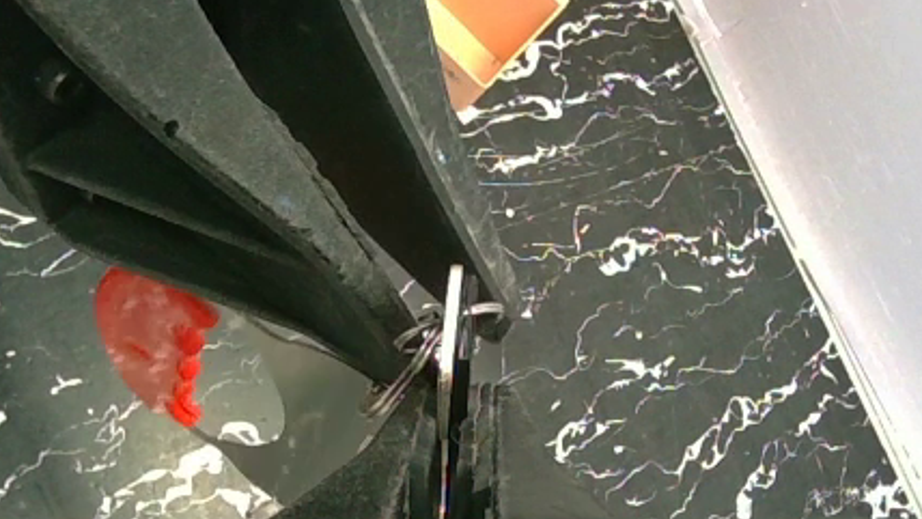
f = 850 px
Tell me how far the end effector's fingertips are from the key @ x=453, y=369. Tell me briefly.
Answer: The distance separating the key @ x=453, y=369 from the fingertips is 1.7 cm.
